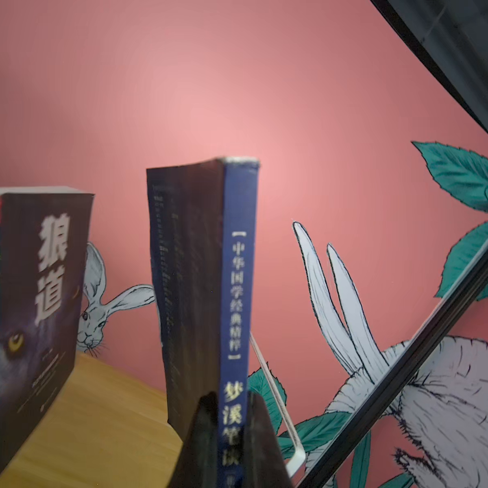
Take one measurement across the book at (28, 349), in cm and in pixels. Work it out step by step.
True size ≈ 21.2 cm
Edge pixels: (24, 440), (36, 187)
Size in pixels = √((36 - 24)² + (440 - 187)²) = 253 px
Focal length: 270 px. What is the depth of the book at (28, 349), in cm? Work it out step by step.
Distance from the camera = focal length × true size / size in pixels = 270 × 21.2 / 253 = 22.6 cm
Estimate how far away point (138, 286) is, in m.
0.548
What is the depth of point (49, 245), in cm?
23.9
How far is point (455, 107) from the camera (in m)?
0.586
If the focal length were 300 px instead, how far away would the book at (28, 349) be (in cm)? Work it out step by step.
Distance from the camera = focal length × true size / size in pixels = 300 × 21.2 / 253 = 25.1 cm
